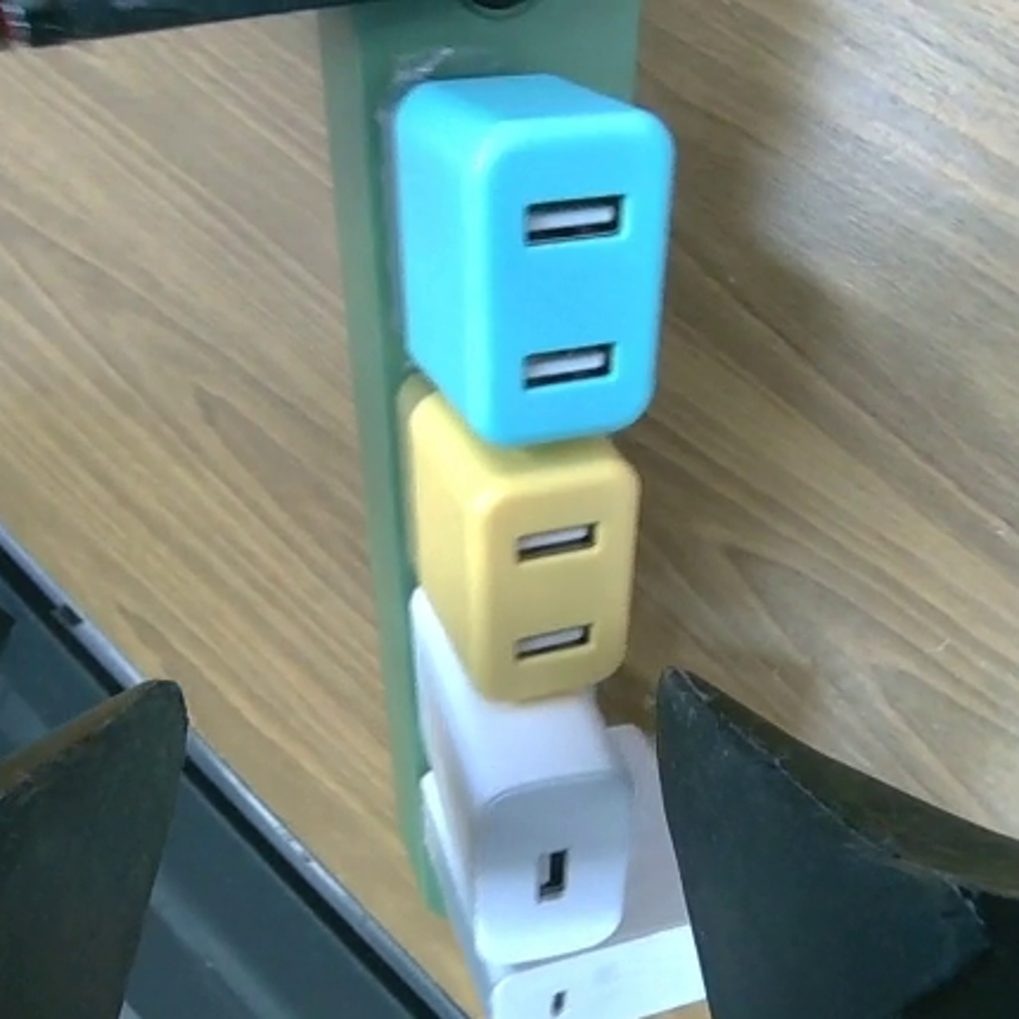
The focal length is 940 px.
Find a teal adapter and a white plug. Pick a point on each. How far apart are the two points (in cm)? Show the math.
Teal adapter: at (532, 178), depth ≈ 10.3 cm
White plug: at (543, 1005), depth ≈ 17.1 cm
Gap across the image ≈ 12.3 cm
Depth gap = 17.1 − 10.3 = 6.8 cm
Distance = √(gap across the image² + depth gap²) = √(12.3² + 6.8²) = 14.1 cm
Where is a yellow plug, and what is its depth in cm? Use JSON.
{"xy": [522, 532], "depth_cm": 12.5}
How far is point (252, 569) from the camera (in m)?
0.309
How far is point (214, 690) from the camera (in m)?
0.333
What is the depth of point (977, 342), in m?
0.192
